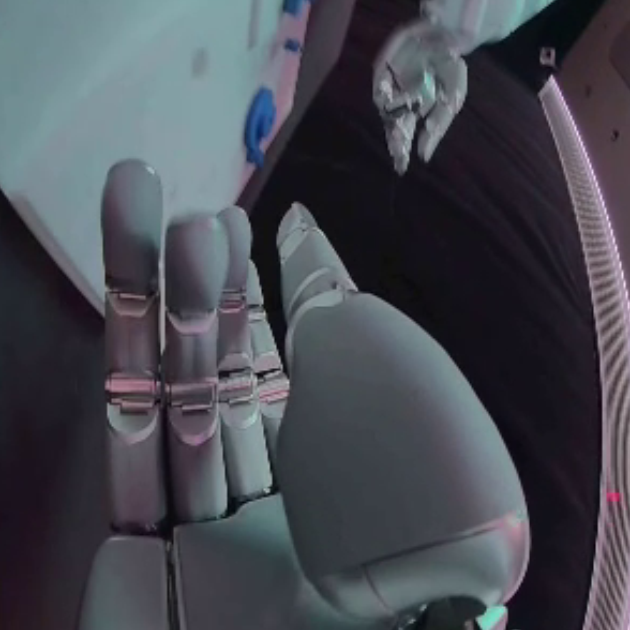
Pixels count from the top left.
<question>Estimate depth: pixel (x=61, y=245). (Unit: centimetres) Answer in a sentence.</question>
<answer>The z-distance from the camera to pixel (x=61, y=245) is 10.7 cm.</answer>
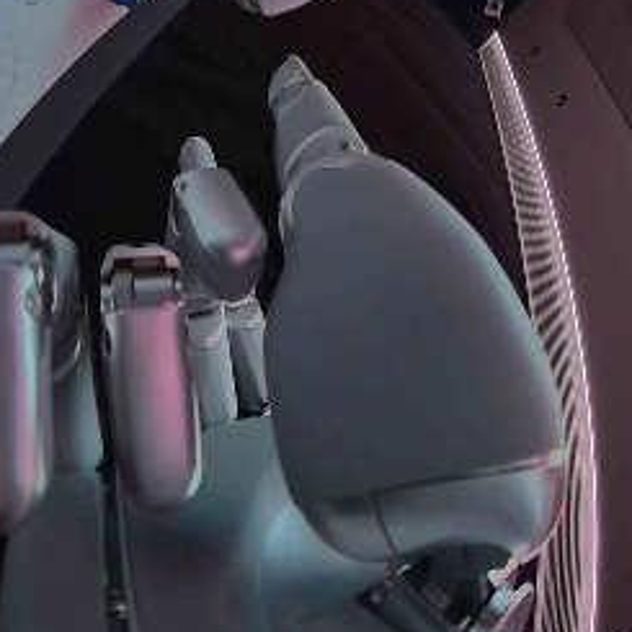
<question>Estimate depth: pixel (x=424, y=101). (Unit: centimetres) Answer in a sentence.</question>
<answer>The z-distance from the camera to pixel (x=424, y=101) is 153.4 cm.</answer>
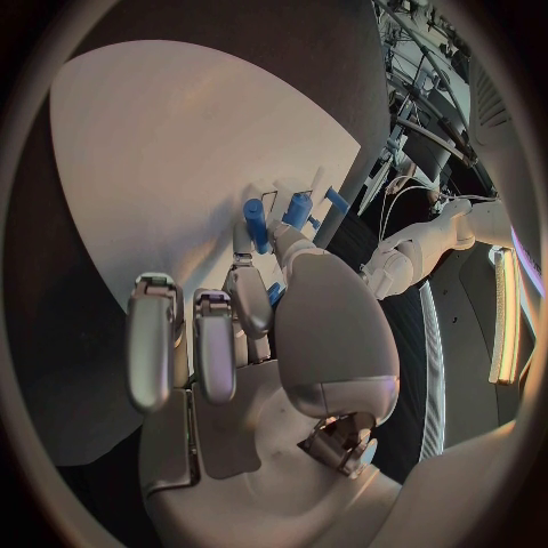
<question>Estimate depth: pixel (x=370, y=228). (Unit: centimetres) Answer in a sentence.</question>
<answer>The z-distance from the camera to pixel (x=370, y=228) is 204.4 cm.</answer>
